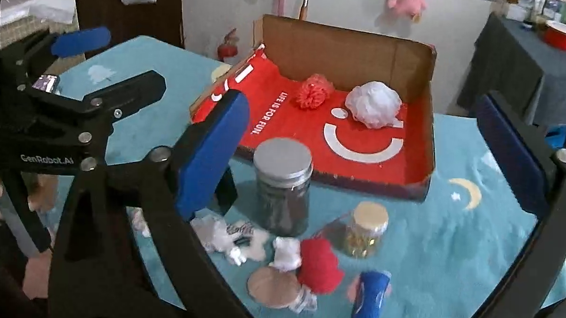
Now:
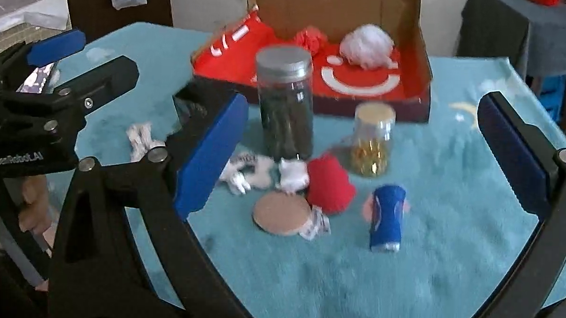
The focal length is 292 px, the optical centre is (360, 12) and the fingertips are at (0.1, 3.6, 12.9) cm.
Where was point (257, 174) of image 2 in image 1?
[253, 247]
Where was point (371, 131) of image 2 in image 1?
[365, 232]
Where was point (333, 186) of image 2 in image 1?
[323, 270]
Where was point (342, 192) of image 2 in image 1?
[330, 277]
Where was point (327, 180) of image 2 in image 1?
[318, 265]
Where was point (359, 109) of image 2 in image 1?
[356, 208]
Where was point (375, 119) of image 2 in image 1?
[370, 224]
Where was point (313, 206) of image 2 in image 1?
[303, 285]
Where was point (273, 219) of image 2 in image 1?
[265, 293]
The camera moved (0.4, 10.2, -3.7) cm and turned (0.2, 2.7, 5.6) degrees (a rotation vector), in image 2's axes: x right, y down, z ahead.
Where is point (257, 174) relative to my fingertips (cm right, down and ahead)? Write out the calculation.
Same point in image 1: (253, 247)
Lens distortion: too large to triangulate
Estimated depth ≈ 25.3 cm
Right of the camera ≈ -10.6 cm
Down from the camera ≈ 16.8 cm
Offset = (right, down, depth) − fingertips = (-10.6, 16.8, 25.3) − (0.1, 3.6, 12.9) = (-10.7, 13.2, 12.4) cm
Is that point where the fingertips would close? no
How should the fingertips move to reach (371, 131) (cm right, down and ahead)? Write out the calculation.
Same point in image 1: (365, 232)
Lens distortion: too large to triangulate
Estimated depth ≈ 26.2 cm
Right of the camera ≈ 1.0 cm
Down from the camera ≈ 11.5 cm
Offset = (right, down, depth) − fingertips = (1.0, 11.5, 26.2) − (0.1, 3.6, 12.9) = (0.9, 7.9, 13.3) cm
Is that point where the fingertips would close? no
